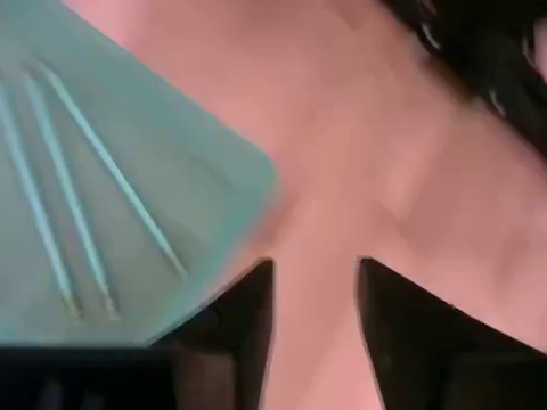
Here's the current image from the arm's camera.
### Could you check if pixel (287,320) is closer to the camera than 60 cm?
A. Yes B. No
A

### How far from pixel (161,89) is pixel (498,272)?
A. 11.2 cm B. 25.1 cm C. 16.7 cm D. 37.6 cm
D

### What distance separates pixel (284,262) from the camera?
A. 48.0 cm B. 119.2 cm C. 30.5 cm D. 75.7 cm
C

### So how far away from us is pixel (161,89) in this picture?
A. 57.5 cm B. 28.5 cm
B

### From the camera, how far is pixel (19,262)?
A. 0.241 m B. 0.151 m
A

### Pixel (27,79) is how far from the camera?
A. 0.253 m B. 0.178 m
A

